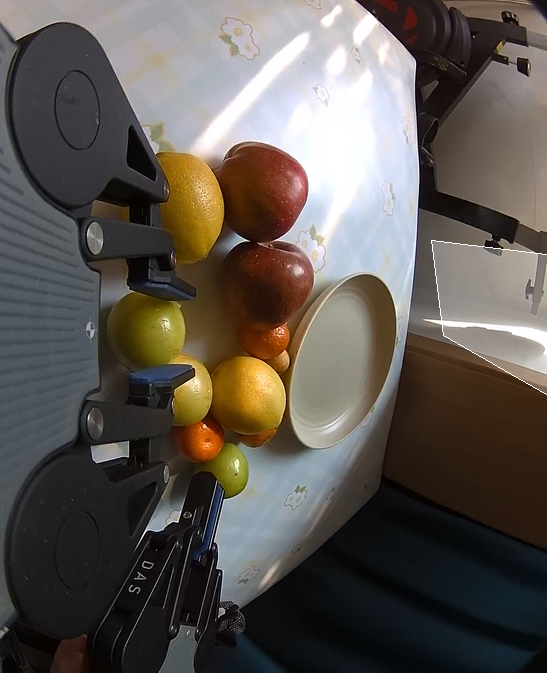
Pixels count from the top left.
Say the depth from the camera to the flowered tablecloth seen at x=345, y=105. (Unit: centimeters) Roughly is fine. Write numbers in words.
twenty-seven centimetres
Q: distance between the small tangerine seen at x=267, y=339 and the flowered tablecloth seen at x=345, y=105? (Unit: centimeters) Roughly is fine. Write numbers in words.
twenty-seven centimetres
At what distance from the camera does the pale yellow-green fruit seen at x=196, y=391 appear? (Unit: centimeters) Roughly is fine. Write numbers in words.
nineteen centimetres
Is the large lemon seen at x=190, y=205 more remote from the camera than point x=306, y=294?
no
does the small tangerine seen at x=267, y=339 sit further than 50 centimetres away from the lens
no
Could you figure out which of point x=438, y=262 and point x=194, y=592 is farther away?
point x=438, y=262
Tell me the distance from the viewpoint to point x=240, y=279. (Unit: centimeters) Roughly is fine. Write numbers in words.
twenty centimetres
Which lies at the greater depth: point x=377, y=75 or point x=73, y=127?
point x=377, y=75
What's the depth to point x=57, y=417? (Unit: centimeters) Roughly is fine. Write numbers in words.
five centimetres
